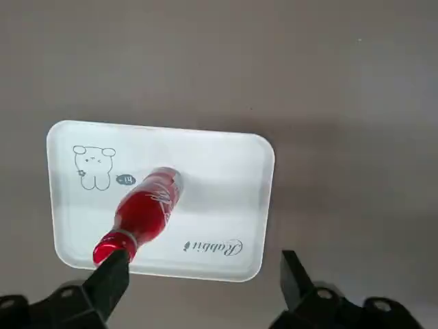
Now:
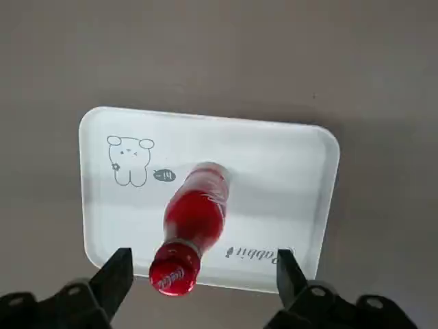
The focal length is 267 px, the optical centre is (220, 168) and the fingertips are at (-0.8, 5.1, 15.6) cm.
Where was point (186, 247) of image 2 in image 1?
[124, 235]
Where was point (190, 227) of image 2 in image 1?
[132, 221]
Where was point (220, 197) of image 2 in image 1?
[164, 197]
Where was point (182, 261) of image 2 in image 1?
[117, 246]
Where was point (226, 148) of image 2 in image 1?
[178, 154]
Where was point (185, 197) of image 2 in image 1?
[133, 197]
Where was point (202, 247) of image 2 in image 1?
[141, 237]
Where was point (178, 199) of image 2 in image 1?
[127, 198]
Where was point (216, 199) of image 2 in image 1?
[159, 198]
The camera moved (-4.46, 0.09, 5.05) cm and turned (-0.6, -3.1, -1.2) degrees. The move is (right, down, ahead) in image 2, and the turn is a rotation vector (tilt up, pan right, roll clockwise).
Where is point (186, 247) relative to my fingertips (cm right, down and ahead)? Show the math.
Match in image 1: (124, 235)
Lens distortion: small
With the camera's turn undone = (124, 235) rotated by (0.6, 3.1, 1.2) degrees = (139, 229)
Disparity in x = 139 − 186 = -47 px
Pixels from centre = 139 − 220 = -81 px
Depth = (focal length × move right − pixels from centre × move ahead) ÷ disparity = (267 × (-4.46) − (-81) × 5.05) ÷ (-47) = (-1190.82 − (-409.05)) ÷ (-47) = -781.77 ÷ (-47) = 16.6 cm
Right of the camera = (x − centre x) × depth ÷ focal length = (186 − 220) × 16.6 ÷ 267 = -2.1 cm
Down from the camera = (y − centre y) × depth ÷ focal length = (247 − 168) × 16.6 ÷ 267 = 4.9 cm
From the fingertips = (right, down, depth) − fingertips = (-2.1, 4.9, 16.6) − (-0.8, 5.1, 15.6) = (-1.3, -0.2, 1.0) cm
Between the fingers? maybe
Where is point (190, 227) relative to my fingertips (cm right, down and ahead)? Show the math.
Match in image 1: (132, 221)
Lens distortion: small
With the camera's turn undone = (132, 221) rotated by (0.6, 3.1, 1.2) degrees = (147, 216)
Disparity in x = 147 − 190 = -43 px
Pixels from centre = 147 − 220 = -73 px
Depth = (focal length × move right − pixels from centre × move ahead) ÷ disparity = (267 × (-4.46) − (-73) × 5.05) ÷ (-43) = (-1190.82 − (-368.65)) ÷ (-43) = -822.17 ÷ (-43) = 19.1 cm
Right of the camera = (x − centre x) × depth ÷ focal length = (190 − 220) × 19.1 ÷ 267 = -2.1 cm
Down from the camera = (y − centre y) × depth ÷ focal length = (227 − 168) × 19.1 ÷ 267 = 4.2 cm
From the fingertips = (right, down, depth) − fingertips = (-2.1, 4.2, 19.1) − (-0.8, 5.1, 15.6) = (-1.3, -0.9, 3.5) cm
Between the fingers? no
